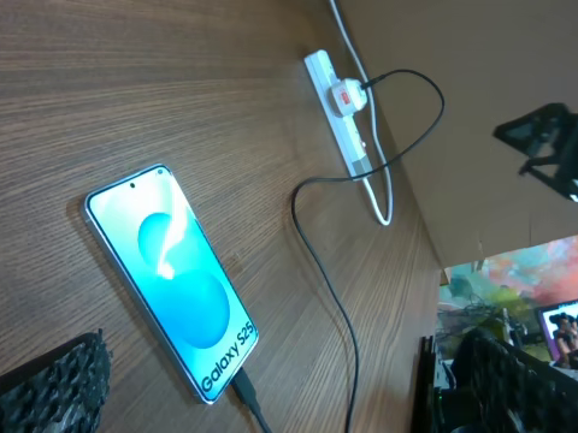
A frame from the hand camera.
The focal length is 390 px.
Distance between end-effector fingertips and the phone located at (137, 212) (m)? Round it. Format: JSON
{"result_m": 0.17}
